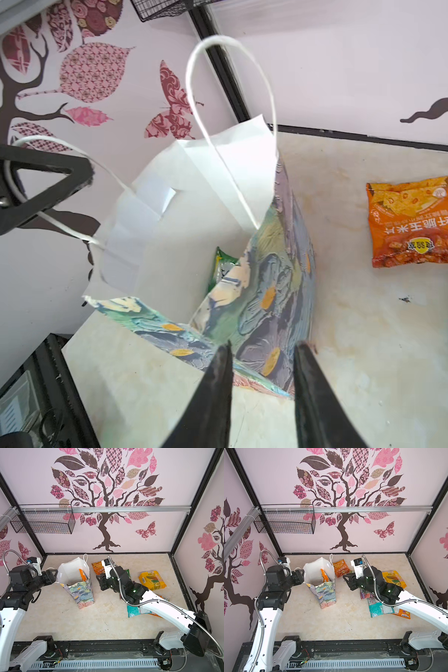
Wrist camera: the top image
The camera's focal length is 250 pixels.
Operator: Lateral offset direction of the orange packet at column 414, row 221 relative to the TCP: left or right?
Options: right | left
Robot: right
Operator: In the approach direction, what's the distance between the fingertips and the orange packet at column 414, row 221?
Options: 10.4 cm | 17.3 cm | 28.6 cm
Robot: 28.6 cm
